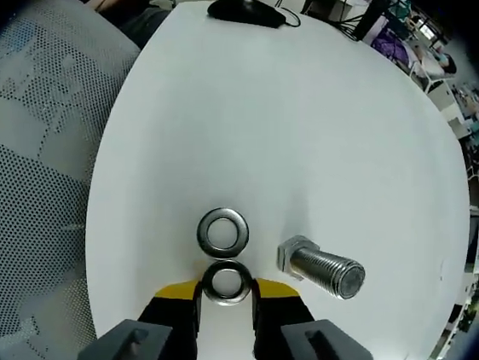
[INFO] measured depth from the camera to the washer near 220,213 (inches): 5
